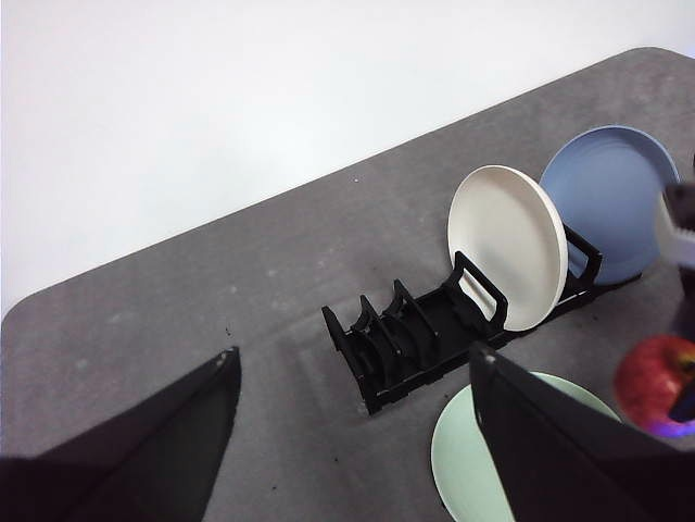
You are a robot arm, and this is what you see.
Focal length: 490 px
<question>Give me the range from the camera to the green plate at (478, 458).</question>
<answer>approx. 52.3 cm</answer>
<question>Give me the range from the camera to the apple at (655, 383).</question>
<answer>approx. 35.2 cm</answer>
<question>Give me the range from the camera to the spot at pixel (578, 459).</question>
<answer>approx. 8.1 cm</answer>
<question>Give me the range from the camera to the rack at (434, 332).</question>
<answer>approx. 56.1 cm</answer>
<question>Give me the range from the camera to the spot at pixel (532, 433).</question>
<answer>approx. 9.6 cm</answer>
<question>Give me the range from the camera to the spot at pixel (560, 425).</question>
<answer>approx. 8.7 cm</answer>
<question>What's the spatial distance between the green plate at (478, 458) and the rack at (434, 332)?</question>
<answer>approx. 13.9 cm</answer>
